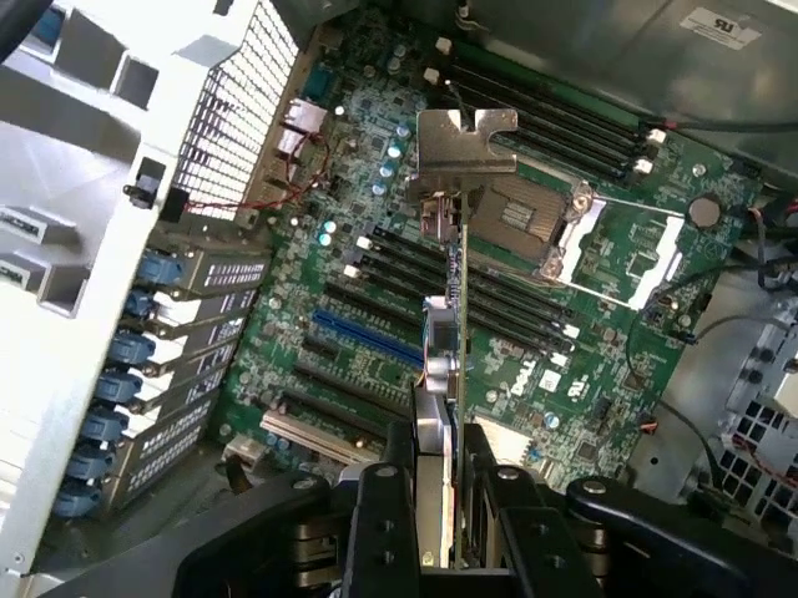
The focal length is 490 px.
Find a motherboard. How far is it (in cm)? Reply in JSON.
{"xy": [328, 364], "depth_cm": 34.6}
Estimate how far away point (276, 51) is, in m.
0.262
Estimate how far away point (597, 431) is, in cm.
33.7
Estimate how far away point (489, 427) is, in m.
0.337
